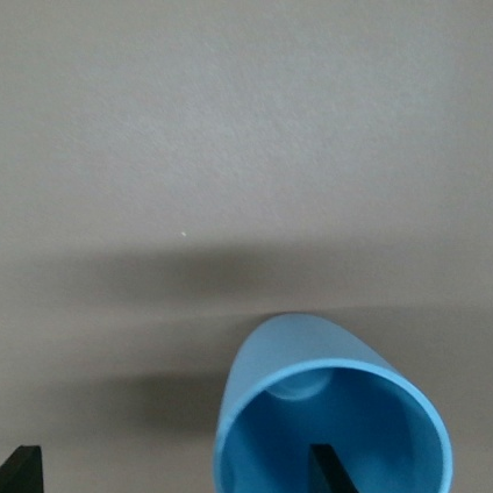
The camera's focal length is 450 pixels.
Prompt: How far forward of the tool tip is the blue cup near 308,384, along the tool axis? Tell me briefly.
Response: Approximately 0.092m.

Prompt: Which way must you shift to be aligned with the blue cup near 308,384: left or right? Tell me briefly.
Response: Easy: right.

